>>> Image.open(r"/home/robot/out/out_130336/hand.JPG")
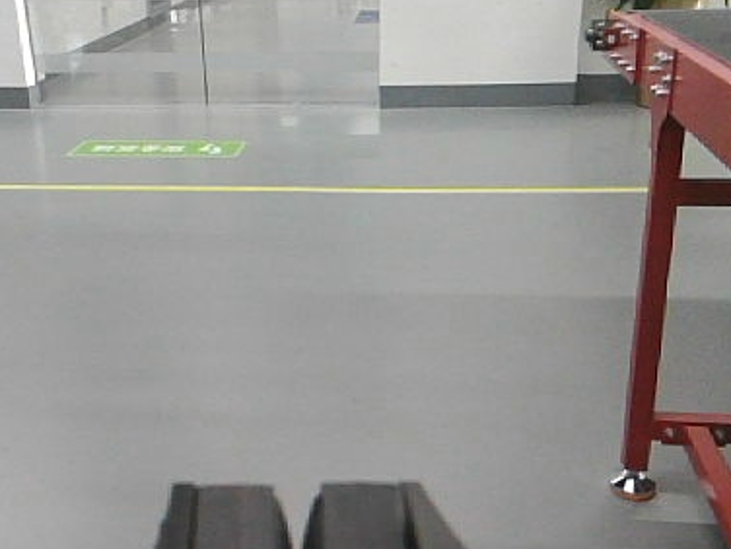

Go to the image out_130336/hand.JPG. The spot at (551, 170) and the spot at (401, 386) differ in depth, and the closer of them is the spot at (401, 386).
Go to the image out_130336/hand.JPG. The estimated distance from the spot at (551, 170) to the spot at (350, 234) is 1.0 meters.
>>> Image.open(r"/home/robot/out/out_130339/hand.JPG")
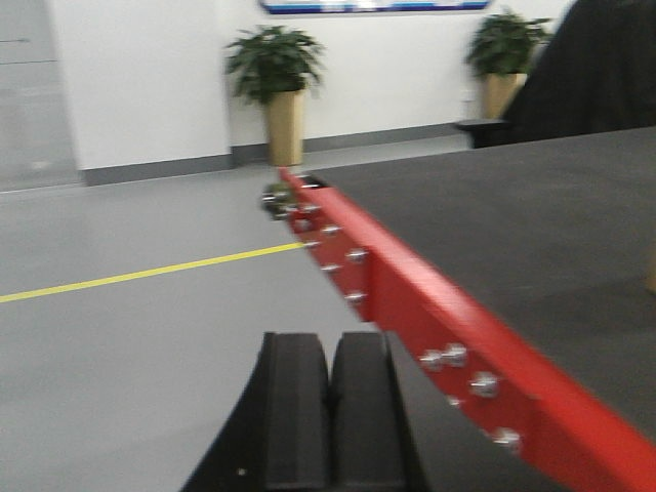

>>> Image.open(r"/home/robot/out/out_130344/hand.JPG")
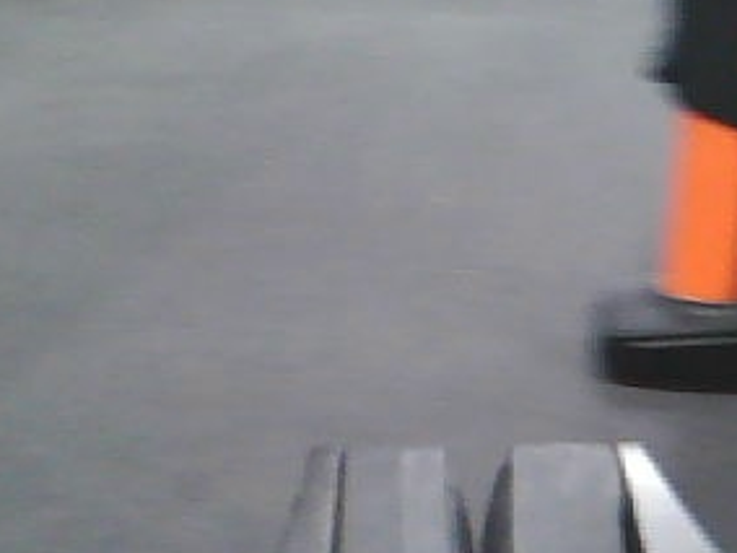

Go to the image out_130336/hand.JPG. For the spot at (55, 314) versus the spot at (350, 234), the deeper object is the spot at (350, 234).
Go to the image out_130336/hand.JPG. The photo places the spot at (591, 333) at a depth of 2.3 meters.
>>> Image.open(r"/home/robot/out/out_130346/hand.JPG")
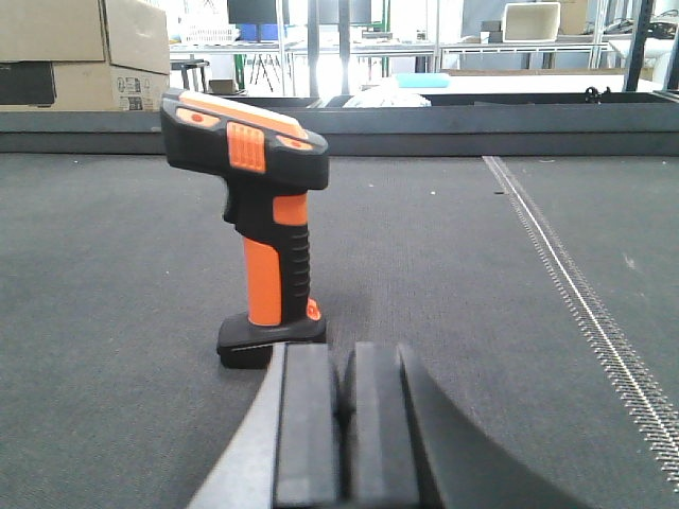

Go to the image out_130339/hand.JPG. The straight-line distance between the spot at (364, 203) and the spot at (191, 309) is 1.3 meters.
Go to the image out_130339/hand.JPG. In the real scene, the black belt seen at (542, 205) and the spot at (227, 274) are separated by 1.6 meters, point to point.
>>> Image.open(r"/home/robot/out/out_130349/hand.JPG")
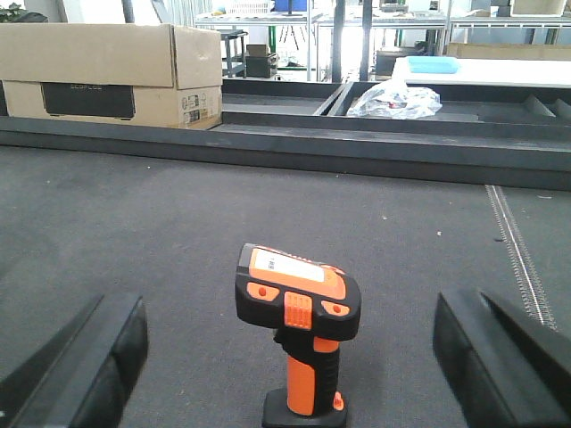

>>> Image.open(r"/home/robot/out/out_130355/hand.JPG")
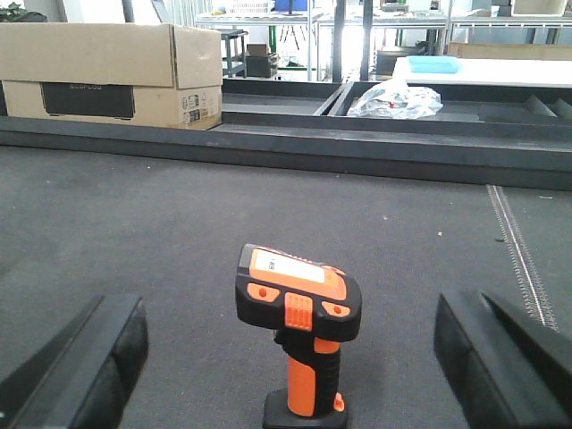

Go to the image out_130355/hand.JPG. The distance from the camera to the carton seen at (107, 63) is 1.0 meters.
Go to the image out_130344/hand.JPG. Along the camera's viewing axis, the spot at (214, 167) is 0.7 meters out.
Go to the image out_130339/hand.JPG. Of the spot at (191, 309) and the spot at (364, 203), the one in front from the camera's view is the spot at (364, 203).
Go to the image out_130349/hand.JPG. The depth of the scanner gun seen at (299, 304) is 0.3 meters.
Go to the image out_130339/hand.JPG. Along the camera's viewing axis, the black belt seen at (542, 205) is 0.7 meters out.
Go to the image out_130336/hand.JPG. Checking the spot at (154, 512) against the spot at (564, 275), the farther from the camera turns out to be the spot at (564, 275).
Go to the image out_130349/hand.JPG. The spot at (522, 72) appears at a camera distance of 2.0 meters.
